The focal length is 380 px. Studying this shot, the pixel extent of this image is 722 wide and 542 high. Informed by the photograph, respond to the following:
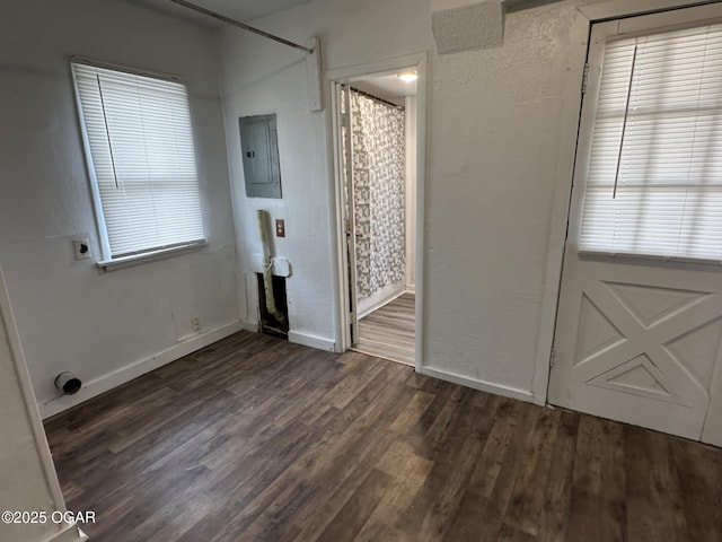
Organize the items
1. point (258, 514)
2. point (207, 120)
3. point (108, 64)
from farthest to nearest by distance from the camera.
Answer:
1. point (207, 120)
2. point (108, 64)
3. point (258, 514)

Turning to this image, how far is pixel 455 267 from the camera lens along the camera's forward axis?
241 centimetres

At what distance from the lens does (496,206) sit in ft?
7.21

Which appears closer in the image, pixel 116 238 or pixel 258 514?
pixel 258 514

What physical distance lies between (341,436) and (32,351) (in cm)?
187

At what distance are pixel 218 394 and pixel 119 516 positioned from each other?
3.05 ft

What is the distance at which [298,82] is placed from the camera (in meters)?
2.71

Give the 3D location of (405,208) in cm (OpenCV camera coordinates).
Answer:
(52, -74, 445)

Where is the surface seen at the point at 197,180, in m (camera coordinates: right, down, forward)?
(-1.30, -0.73, 3.03)

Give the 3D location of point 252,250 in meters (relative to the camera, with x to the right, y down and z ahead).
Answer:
(-0.95, -0.18, 3.32)

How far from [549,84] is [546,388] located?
172 centimetres

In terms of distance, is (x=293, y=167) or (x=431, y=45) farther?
(x=293, y=167)

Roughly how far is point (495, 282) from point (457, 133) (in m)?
0.91

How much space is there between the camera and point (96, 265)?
2.46 m

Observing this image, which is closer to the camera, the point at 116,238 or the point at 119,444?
the point at 119,444

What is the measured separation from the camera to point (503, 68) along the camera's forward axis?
6.66 ft

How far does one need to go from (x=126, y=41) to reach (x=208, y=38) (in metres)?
0.68

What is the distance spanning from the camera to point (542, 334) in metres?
2.23

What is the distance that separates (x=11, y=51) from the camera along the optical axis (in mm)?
2010

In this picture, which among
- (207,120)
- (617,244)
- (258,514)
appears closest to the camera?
(258,514)

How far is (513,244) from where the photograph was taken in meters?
2.20

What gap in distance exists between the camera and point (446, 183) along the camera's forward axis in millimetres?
2316

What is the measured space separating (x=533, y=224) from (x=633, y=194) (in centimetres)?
47
